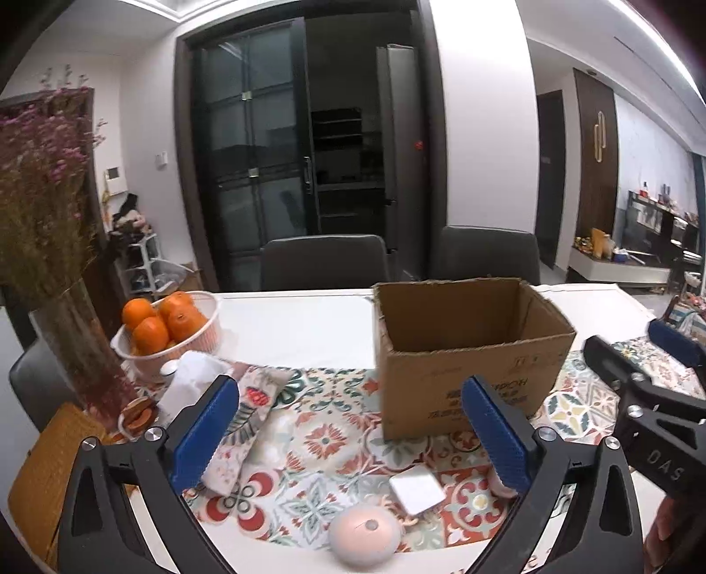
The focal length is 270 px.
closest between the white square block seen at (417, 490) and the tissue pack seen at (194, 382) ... The white square block
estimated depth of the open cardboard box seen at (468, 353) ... 23.0 centimeters
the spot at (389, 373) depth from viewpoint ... 24.2 centimeters
